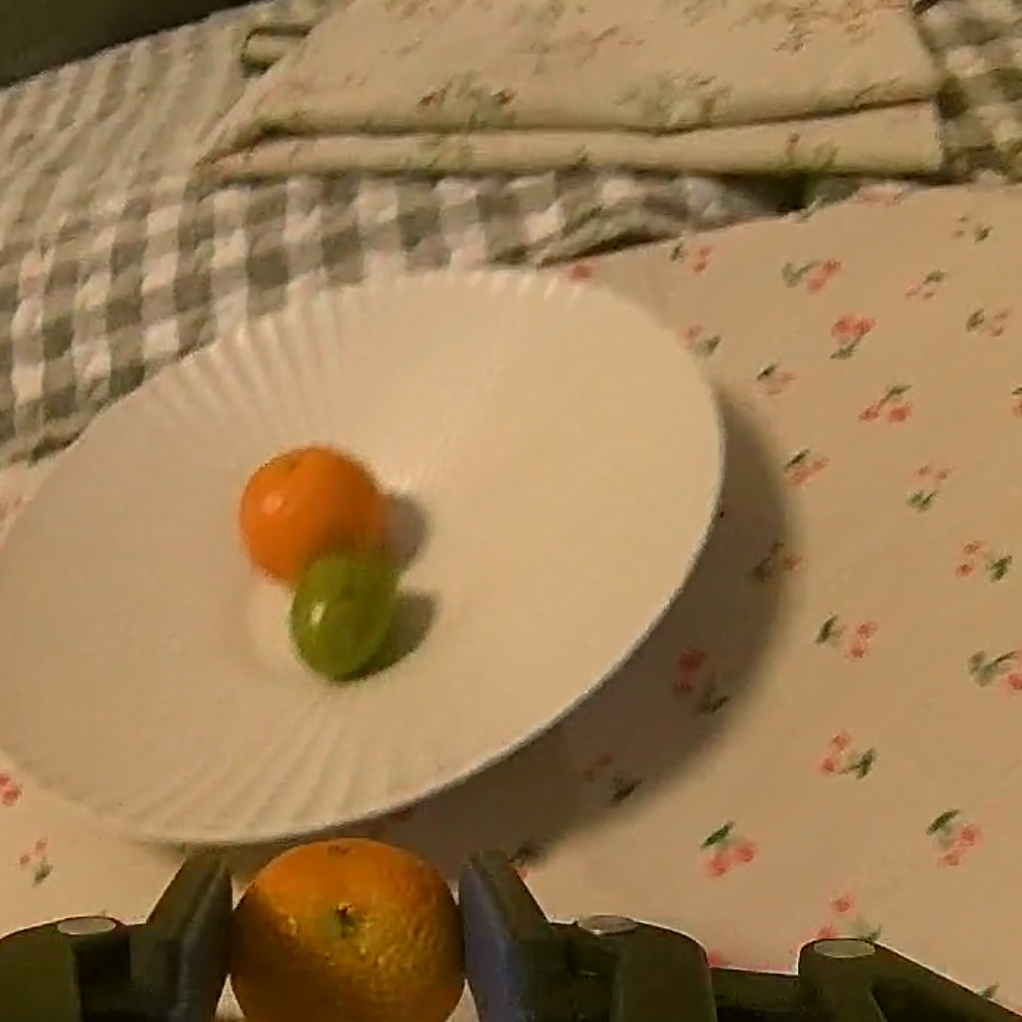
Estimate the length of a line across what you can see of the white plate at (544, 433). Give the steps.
Actual size ~ 20.6 cm
Opposite edges: (1, 745), (695, 366)
Size in the image = sqrt((695 - 1)**2 + (745 - 366)**2) = 791 px
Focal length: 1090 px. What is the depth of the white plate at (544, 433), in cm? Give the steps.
Depth = focal length * actual size / size in the image = 1090 * 20.6 / 791 = 28.4 cm
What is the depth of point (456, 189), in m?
0.40
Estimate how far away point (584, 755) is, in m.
0.25
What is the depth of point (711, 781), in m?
0.23
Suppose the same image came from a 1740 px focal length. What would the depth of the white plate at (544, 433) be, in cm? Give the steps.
Depth = focal length * actual size / size in the image = 1740 * 20.6 / 791 = 45.3 cm
